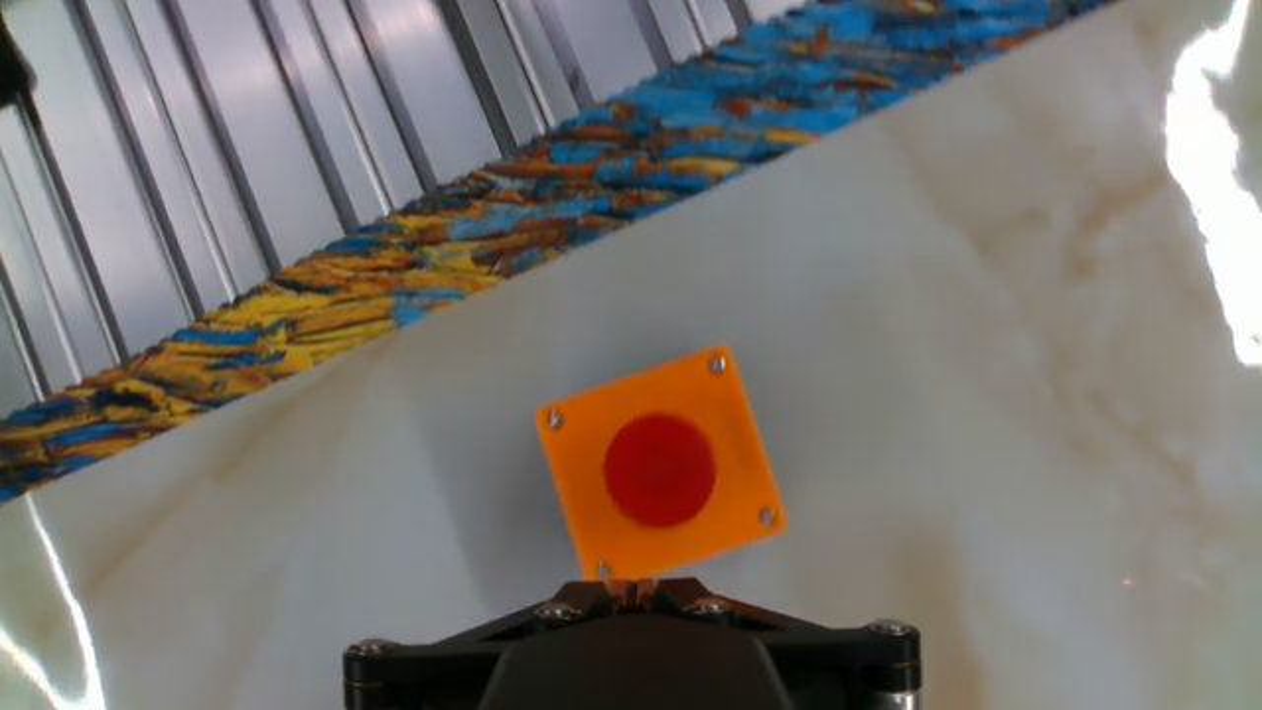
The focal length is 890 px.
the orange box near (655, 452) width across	78 mm
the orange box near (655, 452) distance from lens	312 mm
